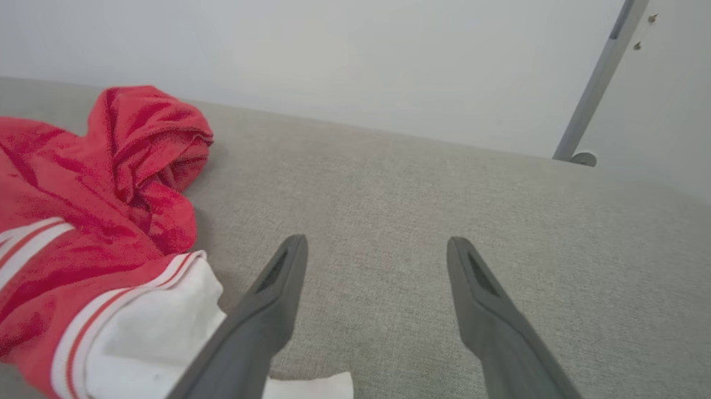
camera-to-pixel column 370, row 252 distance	10 inches.
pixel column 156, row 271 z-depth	7 inches.
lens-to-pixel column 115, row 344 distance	6 inches.
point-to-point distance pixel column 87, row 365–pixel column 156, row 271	2 inches.
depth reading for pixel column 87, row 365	6 inches.
